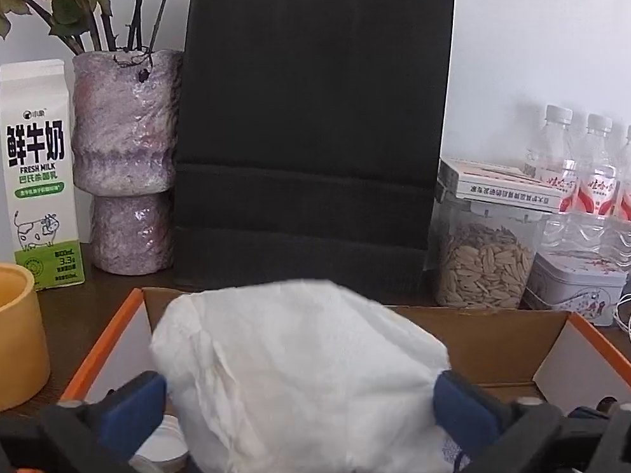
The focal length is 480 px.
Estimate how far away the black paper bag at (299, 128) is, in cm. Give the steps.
Actual size: about 25.2 cm
Endpoints: (178, 119), (441, 139)
Size in the image = sqrt((441 - 178)^2 + (139 - 119)^2) = 264 px
Distance from the camera = focal length * actual size / size in the image = 480 * 25.2 / 264 = 45.8 cm
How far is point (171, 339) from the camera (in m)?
0.142
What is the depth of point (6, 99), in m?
0.370
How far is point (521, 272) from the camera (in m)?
0.459
